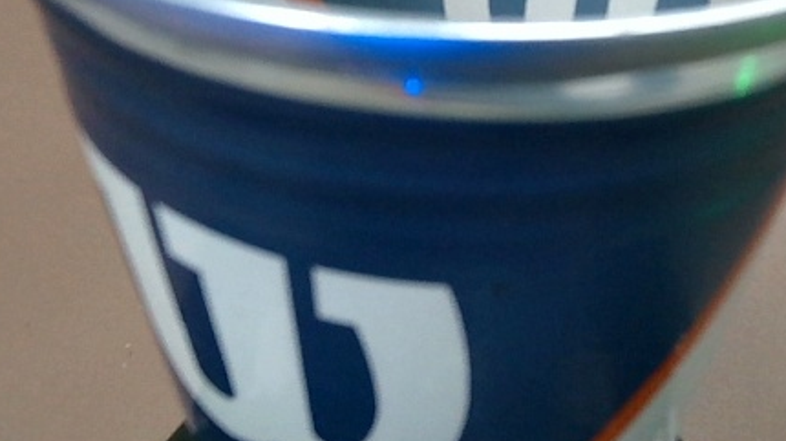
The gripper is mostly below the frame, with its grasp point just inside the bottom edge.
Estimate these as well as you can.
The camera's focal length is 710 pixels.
Q1. In the wrist view, how should the gripper be shifted to sit in line with the blue Wilson ball can? Reply in plain English.
A1. The move is 0.8 centimetres to the right and 8.0 centimetres up.

